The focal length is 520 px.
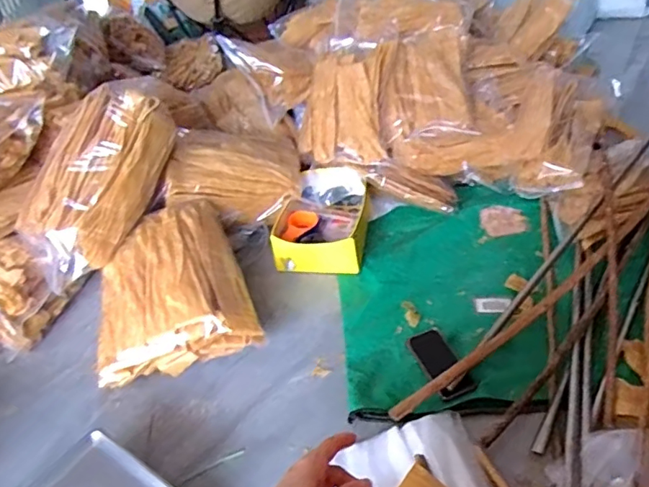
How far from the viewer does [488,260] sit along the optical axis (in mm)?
1291

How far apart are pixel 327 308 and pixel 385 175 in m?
0.413

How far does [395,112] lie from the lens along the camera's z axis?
4.818 feet

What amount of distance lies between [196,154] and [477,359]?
0.824 meters

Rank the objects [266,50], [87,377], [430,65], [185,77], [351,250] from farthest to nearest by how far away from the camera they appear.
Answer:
[185,77] → [266,50] → [430,65] → [351,250] → [87,377]

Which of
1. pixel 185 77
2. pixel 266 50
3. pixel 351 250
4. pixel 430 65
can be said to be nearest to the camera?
pixel 351 250

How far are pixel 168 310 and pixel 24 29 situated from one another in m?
0.766

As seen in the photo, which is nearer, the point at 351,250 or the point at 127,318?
the point at 127,318

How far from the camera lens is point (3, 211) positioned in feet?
4.221

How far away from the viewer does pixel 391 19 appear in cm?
152.8

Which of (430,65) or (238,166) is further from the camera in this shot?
(430,65)

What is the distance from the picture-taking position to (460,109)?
4.786 feet

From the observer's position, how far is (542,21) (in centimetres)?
167.9

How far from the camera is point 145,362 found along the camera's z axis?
1060 mm

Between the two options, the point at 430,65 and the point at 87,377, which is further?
the point at 430,65

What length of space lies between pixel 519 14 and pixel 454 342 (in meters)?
1.214

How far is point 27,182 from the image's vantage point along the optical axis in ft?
4.304

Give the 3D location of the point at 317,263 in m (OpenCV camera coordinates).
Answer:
(-0.018, 0.050, 1.306)

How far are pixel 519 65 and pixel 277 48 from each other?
749 mm

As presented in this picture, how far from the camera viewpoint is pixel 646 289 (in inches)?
44.30

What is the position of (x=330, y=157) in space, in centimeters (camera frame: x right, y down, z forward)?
(1.6, -23.9, 145.0)

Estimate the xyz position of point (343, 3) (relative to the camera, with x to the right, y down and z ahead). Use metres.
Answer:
(0.061, -0.749, 1.635)

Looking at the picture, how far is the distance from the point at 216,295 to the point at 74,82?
0.764 meters
